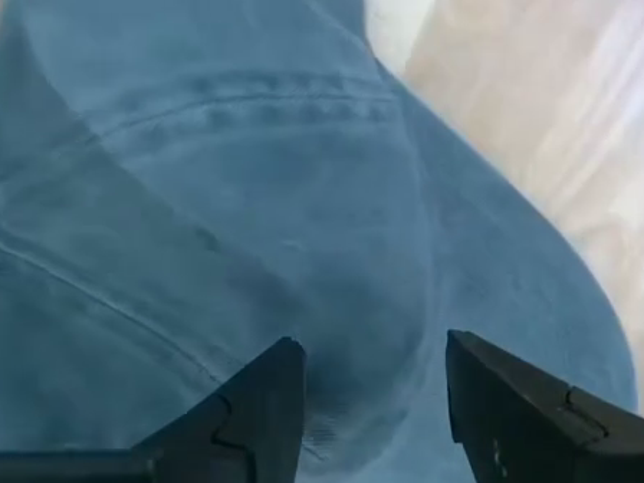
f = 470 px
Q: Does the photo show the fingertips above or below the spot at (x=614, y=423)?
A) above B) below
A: A)
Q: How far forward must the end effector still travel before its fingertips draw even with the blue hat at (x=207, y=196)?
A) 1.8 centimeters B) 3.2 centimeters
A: B)
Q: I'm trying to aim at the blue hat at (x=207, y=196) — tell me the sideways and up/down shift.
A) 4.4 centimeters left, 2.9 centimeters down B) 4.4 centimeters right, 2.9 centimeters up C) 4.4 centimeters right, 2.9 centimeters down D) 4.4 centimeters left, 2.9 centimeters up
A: D)
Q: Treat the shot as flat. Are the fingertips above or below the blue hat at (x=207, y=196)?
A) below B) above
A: A)
